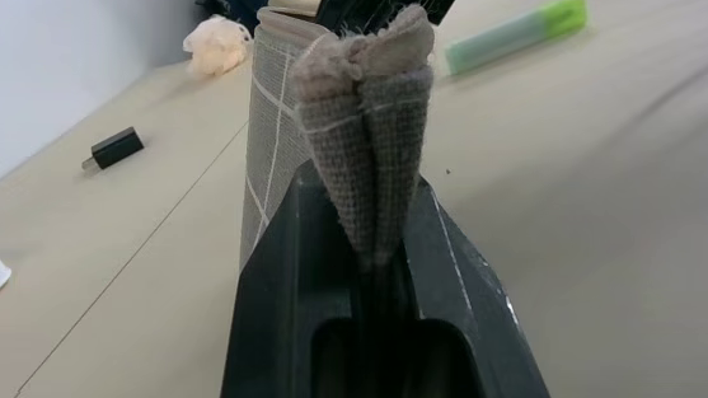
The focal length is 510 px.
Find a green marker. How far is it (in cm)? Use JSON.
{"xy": [517, 36], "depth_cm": 38.4}
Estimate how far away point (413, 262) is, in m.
0.062
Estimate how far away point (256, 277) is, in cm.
6.3
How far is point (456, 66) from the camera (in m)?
0.391
